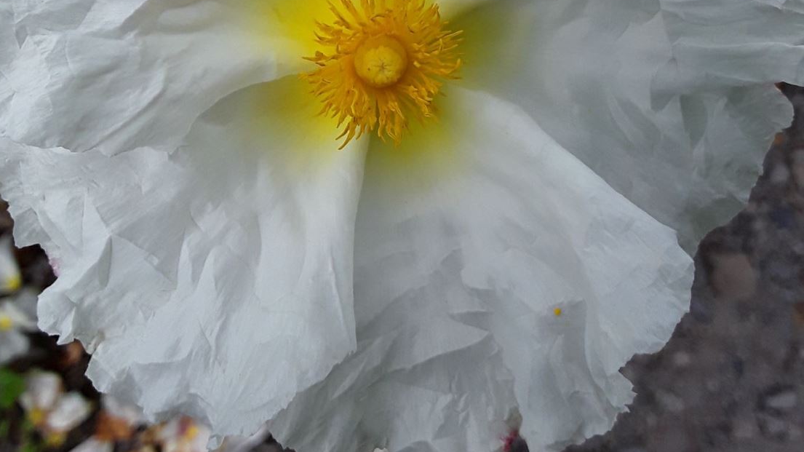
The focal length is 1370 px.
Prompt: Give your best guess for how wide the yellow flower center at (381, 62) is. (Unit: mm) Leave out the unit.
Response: 15

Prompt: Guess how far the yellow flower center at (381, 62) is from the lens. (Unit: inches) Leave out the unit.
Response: 5.6

